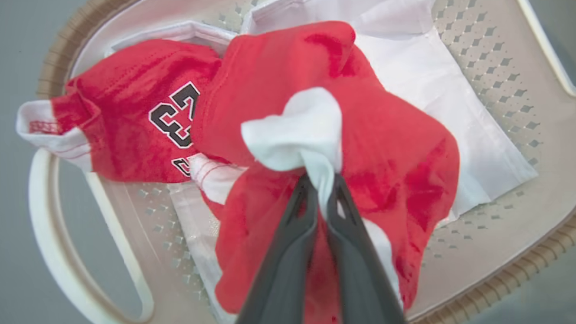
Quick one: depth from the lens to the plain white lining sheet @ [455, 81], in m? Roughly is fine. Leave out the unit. 0.24
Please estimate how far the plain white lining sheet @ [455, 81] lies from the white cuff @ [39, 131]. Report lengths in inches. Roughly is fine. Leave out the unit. 11
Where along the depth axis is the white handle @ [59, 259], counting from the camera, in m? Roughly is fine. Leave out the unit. 0.12
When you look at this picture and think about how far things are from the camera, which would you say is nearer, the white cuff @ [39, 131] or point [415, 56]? white cuff @ [39, 131]
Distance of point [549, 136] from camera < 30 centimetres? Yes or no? Yes
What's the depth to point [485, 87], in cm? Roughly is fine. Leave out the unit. 23
